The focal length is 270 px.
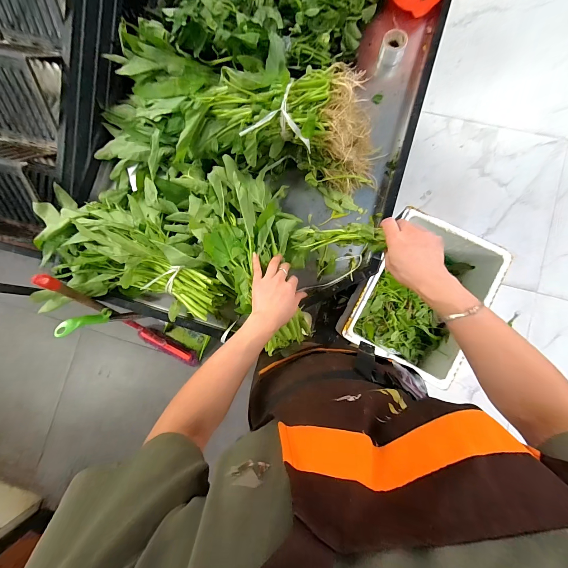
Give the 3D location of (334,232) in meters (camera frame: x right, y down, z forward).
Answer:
(0.094, -0.096, 0.505)

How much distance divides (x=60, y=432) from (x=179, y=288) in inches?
64.42

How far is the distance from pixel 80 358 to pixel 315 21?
182.6cm

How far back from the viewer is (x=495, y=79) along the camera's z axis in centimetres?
164.7

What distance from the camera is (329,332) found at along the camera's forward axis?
54.13 inches

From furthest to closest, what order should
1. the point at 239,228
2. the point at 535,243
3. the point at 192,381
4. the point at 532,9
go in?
the point at 532,9 > the point at 535,243 > the point at 239,228 > the point at 192,381

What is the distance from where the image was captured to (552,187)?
4.375ft

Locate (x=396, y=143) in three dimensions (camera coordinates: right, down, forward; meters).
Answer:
(0.269, -0.336, 0.642)

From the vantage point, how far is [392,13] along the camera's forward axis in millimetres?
673

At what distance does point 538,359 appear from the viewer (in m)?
0.32

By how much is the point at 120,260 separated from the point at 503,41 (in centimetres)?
237.9

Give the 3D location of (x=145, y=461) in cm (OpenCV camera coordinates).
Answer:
(-13.8, 17.8, 26.9)

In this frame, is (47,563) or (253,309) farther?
(253,309)

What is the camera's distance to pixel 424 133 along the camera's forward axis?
4.865 ft

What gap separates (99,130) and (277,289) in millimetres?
625

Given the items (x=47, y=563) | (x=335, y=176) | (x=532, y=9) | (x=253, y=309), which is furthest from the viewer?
(x=532, y=9)

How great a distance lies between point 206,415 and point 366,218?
523 millimetres

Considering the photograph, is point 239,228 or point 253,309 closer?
point 253,309

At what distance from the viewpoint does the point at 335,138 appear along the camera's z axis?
514 millimetres

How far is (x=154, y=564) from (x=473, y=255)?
1362 mm

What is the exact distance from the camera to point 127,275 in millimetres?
559

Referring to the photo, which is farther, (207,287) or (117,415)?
(117,415)

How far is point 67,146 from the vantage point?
0.63 meters
